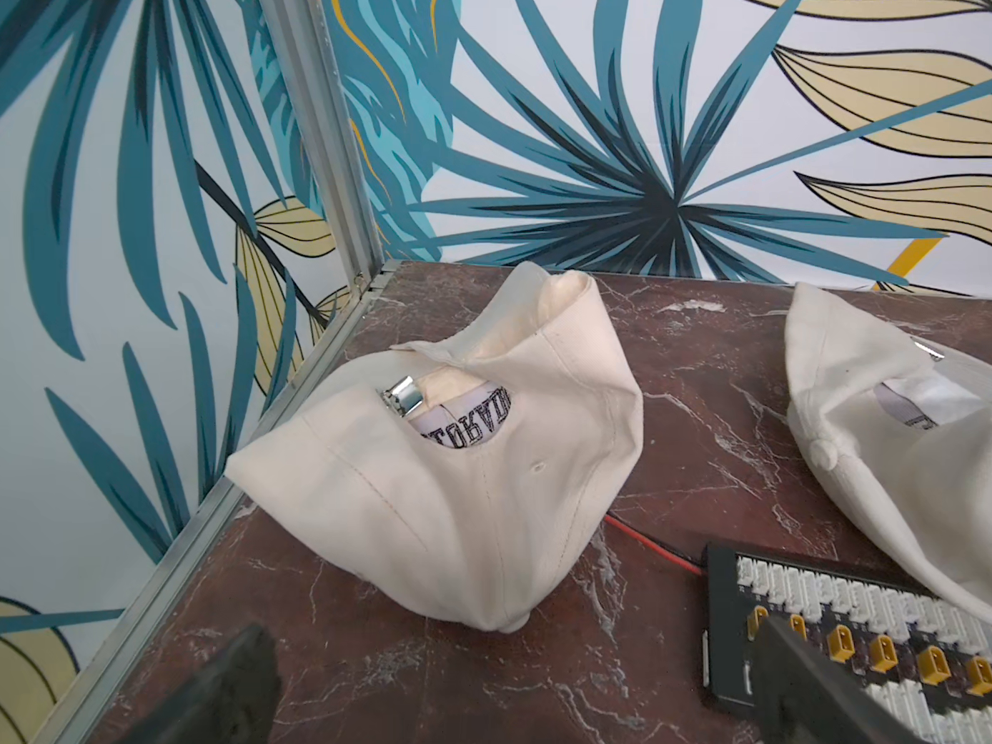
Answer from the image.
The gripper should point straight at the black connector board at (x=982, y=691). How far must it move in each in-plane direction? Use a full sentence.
To center the black connector board at (x=982, y=691) on the tool axis, the gripper moves 7.5 inches right and 4.4 inches down.
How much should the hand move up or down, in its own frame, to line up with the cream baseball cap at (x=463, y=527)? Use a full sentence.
The gripper's vertical error to the cream baseball cap at (x=463, y=527), expressed in its own frame, is 3.2 inches down.
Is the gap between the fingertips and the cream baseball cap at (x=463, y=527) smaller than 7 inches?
Yep
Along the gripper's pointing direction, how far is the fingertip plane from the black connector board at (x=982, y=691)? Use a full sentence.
Moving straight along its axis, the tool tip reaches the level of the black connector board at (x=982, y=691) after 2.2 inches.
